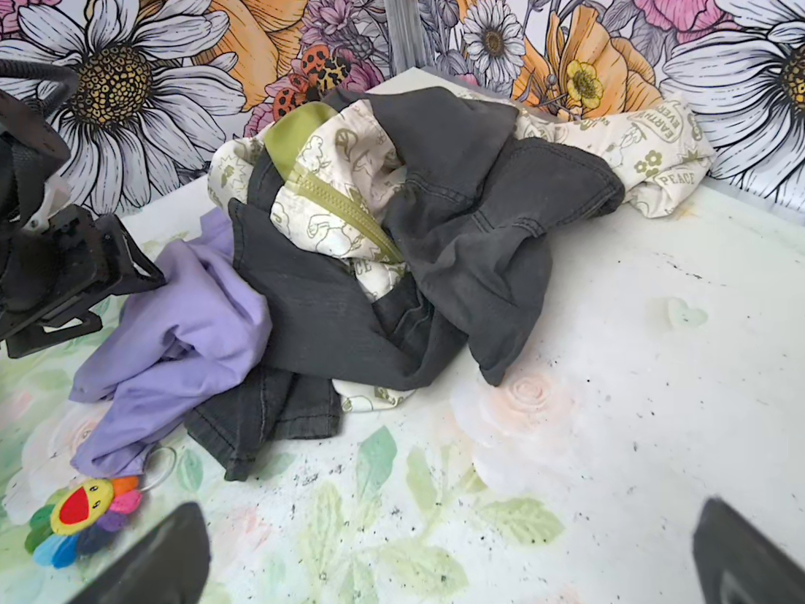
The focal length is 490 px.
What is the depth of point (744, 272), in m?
0.456
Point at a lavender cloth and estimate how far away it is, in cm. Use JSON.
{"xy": [183, 348], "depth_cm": 37.6}
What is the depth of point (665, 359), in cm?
40.3
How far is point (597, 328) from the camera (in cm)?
43.1
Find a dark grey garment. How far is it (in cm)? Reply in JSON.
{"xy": [490, 190], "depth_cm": 47.0}
